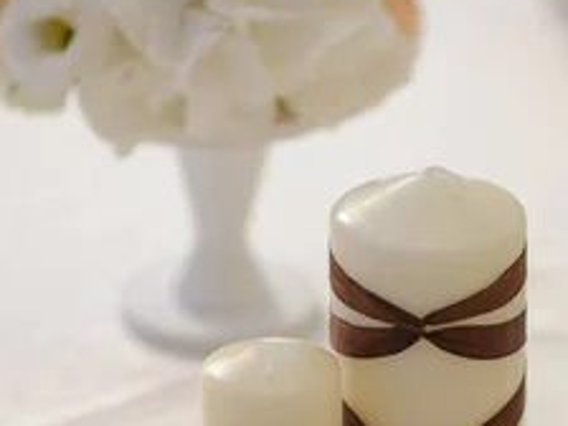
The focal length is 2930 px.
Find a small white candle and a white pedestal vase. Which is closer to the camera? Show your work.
Small white candle: at (427, 379), depth ~ 103.7 cm
White pedestal vase: at (216, 267), depth ~ 126.8 cm
Depths: 103.7 < 126.8
Closer to the camera: small white candle
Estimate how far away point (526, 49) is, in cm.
156.9
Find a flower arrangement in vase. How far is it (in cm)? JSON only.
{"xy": [196, 6], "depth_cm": 115.8}
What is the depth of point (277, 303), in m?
1.276
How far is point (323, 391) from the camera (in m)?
1.010
